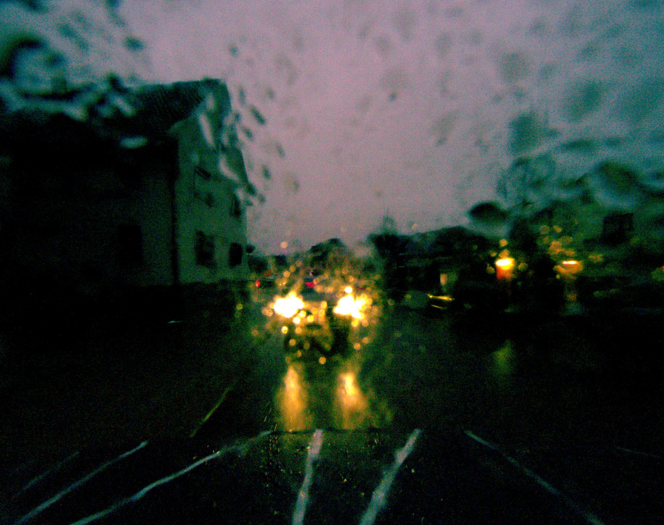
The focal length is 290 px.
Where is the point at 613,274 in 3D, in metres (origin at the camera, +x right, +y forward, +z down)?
(21.80, 23.74, 1.07)

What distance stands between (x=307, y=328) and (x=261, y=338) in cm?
189

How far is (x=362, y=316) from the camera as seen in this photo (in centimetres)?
1278

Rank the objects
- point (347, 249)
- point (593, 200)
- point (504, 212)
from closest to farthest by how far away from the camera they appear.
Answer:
1. point (504, 212)
2. point (593, 200)
3. point (347, 249)

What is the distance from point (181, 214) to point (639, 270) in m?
30.4

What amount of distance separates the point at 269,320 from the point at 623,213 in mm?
27888

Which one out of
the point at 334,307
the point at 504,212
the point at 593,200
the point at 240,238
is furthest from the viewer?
the point at 593,200

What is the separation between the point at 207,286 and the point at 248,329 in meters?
4.36

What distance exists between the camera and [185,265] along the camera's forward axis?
1090 cm

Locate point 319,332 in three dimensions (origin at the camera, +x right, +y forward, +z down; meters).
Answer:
(-0.33, 7.00, 1.72)

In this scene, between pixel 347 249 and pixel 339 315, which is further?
pixel 347 249

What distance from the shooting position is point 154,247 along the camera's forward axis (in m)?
10.5

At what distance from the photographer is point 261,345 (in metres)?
7.27

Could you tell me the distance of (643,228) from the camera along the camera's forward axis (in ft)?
73.4

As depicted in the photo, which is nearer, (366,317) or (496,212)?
(496,212)

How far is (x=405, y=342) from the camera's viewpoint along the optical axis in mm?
7482

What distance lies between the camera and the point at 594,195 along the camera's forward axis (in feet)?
83.3

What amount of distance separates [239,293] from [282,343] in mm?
9791

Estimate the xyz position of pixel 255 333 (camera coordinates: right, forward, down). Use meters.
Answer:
(-2.44, 8.89, 2.24)

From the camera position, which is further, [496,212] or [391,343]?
[496,212]

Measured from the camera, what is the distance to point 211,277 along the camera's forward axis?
13.1m

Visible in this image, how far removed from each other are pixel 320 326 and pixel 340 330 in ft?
1.64

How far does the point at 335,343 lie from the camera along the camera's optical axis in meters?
7.51
